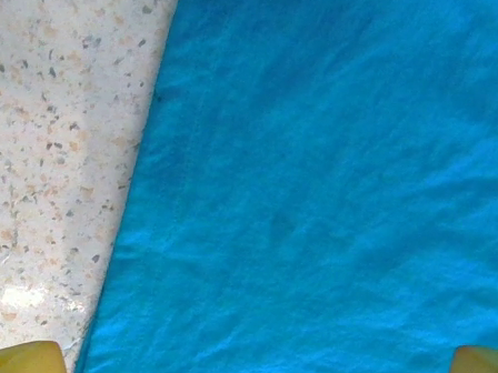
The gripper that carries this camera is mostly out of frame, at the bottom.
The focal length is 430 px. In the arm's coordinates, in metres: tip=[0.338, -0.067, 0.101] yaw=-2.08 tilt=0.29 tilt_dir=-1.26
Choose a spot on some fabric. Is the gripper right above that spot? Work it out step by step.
Fabric: at (368, 193)
Where the gripper would land: (212, 238)
Error right in the image ≈ 0.066 m
Error up in the image ≈ 0.017 m
Image right, in the arm's axes = (cos(yaw), sin(yaw)) = (cos(-2.08), sin(-2.08)) = (-0.487, -0.873)
Image up, in the arm's axes = (-sin(yaw), cos(yaw)) = (0.873, -0.487)
Move = error right · image right + error up · image up = 0.066 · (-0.487, -0.873) + 0.017 · (0.873, -0.487) = (-0.017, -0.066) m
Target = tip + move = (0.338, -0.067) + (-0.017, -0.066) = (0.321, -0.133) m
Distance to move = √((-0.017)² + (-0.066)²) = 0.068 m
Lined up (within 0.02 m)? 0.068 ≥ 0.02, so no
